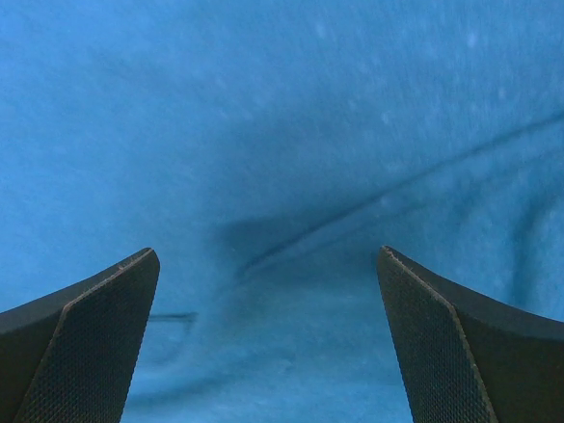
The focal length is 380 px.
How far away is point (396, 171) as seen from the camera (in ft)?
0.517

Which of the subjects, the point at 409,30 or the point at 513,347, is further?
the point at 409,30

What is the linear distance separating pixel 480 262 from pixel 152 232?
0.152m

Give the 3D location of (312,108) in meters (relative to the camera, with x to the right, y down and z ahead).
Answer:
(0.013, -0.043, 0.159)

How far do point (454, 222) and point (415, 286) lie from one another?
0.062 m

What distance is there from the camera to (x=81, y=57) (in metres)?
0.177

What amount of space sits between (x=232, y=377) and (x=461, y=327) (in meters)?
0.148

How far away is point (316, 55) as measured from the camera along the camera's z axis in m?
0.154

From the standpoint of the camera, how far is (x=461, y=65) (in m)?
0.143

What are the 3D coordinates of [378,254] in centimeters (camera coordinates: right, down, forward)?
(4.0, 1.8, 15.6)

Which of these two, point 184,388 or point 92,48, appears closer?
point 92,48

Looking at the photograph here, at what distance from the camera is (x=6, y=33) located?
7.17 inches

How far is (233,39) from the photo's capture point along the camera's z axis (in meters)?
0.159

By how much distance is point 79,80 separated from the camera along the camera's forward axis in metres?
0.179

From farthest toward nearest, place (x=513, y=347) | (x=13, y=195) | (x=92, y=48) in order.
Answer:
(x=13, y=195) > (x=92, y=48) > (x=513, y=347)

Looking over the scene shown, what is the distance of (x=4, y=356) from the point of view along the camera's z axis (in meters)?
0.068

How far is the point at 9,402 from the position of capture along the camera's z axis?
6.9cm

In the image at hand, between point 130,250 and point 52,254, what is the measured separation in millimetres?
50

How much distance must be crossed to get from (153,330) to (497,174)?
0.182m

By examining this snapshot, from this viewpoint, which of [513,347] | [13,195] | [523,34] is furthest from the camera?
[13,195]

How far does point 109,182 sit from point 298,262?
102 millimetres

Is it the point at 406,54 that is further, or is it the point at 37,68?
the point at 37,68

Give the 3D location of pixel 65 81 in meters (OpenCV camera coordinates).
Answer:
(-0.106, -0.063, 0.181)
